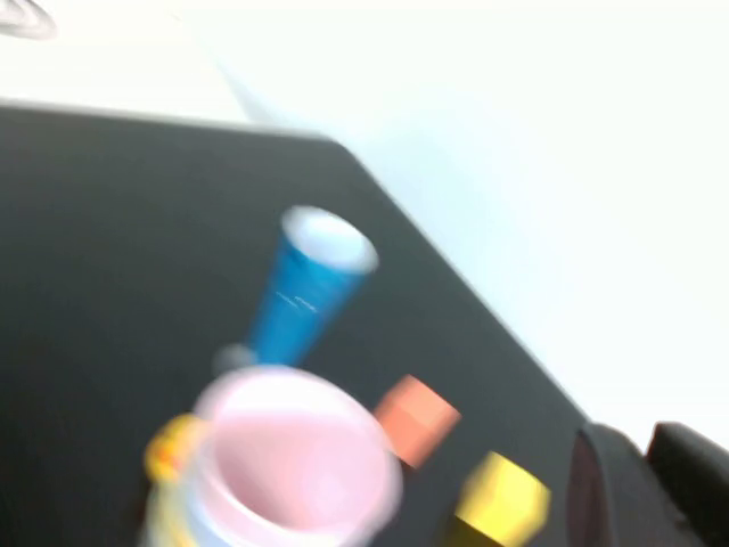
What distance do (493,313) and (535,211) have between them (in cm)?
10.0

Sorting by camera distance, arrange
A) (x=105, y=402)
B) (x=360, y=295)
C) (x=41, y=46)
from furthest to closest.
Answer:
(x=41, y=46)
(x=360, y=295)
(x=105, y=402)

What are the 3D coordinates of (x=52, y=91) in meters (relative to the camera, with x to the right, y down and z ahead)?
(-0.263, -0.166, 0.605)

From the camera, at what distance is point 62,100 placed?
0.598 m

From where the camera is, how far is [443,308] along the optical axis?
1.920 ft

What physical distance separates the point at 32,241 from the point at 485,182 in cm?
39.4

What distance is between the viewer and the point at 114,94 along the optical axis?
65.2 cm

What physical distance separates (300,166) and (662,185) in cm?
32.2

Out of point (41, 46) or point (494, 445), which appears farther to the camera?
point (41, 46)

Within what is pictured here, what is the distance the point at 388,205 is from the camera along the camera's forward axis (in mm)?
687

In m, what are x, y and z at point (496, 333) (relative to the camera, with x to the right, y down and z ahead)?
(0.121, 0.045, 0.593)

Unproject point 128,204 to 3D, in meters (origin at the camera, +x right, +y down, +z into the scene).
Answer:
(-0.165, -0.056, 0.503)

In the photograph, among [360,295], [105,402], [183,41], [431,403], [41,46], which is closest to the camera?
[105,402]

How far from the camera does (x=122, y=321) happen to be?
0.412 m

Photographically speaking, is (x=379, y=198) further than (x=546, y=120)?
Yes

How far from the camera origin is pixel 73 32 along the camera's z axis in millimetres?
710

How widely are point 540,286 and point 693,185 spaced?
152 millimetres

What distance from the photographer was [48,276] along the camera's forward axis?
0.415 meters

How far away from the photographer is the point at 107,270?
44.1 cm

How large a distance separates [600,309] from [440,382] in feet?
0.574

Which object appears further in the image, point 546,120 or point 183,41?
point 183,41

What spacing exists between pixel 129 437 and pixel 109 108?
0.373 m

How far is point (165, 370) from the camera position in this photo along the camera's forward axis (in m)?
0.397
